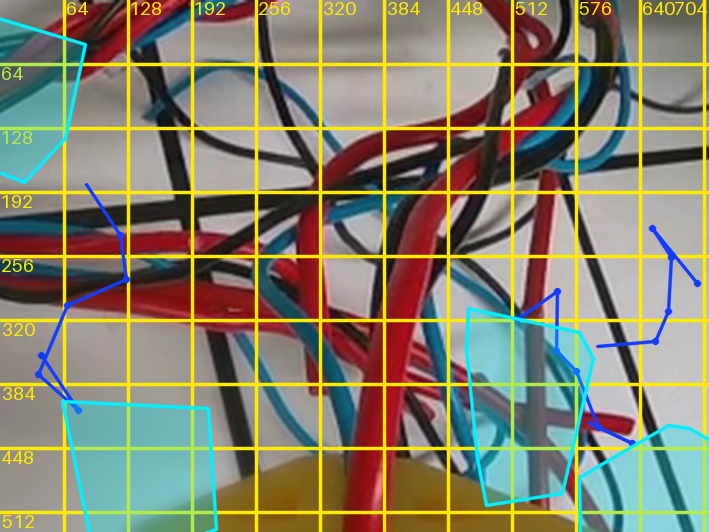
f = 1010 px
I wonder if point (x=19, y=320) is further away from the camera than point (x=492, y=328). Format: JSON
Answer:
{"result": false}
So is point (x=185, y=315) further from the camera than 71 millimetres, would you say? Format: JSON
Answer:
{"result": true}
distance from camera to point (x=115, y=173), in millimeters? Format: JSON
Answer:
{"result_mm": 182}
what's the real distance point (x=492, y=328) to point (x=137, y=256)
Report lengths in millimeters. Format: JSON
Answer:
{"result_mm": 81}
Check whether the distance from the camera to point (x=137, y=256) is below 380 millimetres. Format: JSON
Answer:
{"result": true}
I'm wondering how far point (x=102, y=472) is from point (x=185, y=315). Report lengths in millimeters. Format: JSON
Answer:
{"result_mm": 28}
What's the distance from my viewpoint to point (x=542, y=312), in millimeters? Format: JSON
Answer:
{"result_mm": 215}
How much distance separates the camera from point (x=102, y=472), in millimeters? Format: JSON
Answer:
{"result_mm": 165}
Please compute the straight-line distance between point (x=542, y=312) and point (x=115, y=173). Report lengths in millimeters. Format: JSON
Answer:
{"result_mm": 94}
